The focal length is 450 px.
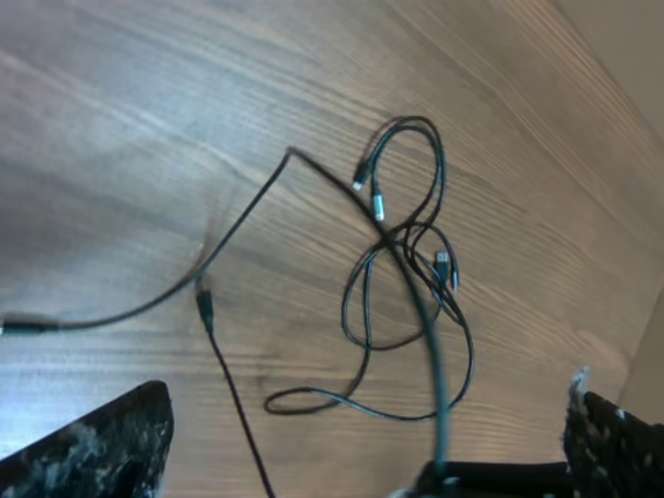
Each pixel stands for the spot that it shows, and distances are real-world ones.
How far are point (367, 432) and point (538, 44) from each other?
1.792 feet

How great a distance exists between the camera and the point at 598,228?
0.711m

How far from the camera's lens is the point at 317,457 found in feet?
1.727

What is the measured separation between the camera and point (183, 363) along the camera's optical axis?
43.0 cm

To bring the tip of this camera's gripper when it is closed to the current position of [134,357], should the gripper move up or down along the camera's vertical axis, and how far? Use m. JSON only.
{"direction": "down", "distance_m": 0.061}

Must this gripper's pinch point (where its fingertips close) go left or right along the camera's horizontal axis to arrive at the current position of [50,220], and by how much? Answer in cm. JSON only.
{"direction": "left", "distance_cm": 22.0}

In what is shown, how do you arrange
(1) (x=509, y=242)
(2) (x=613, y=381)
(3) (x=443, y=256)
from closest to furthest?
(3) (x=443, y=256) → (1) (x=509, y=242) → (2) (x=613, y=381)

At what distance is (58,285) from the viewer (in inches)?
14.61

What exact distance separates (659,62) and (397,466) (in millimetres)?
662

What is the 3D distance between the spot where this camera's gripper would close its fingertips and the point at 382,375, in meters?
0.474

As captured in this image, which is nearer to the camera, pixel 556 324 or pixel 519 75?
pixel 519 75

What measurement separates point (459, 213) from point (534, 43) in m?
0.246

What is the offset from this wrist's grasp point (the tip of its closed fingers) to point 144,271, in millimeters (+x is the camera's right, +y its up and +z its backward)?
(-166, 14, -304)

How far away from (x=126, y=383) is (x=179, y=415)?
0.060 meters

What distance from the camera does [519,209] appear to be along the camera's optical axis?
608 mm

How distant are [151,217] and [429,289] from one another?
329 mm

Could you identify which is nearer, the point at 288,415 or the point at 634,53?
the point at 288,415

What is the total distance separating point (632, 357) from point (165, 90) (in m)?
0.962

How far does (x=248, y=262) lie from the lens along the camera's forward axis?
1.445 feet

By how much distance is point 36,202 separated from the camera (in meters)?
0.354

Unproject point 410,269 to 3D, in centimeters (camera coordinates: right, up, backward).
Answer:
(9.5, -2.4, -53.5)

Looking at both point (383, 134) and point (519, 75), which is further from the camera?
point (519, 75)

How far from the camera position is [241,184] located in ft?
1.384

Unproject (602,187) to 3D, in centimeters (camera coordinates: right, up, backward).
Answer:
(44.3, 10.1, -69.5)

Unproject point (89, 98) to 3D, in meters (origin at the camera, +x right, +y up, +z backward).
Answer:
(-0.182, 0.113, -0.356)

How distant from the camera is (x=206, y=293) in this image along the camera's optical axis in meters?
0.425

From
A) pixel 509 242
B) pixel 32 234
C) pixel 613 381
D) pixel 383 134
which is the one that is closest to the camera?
pixel 32 234
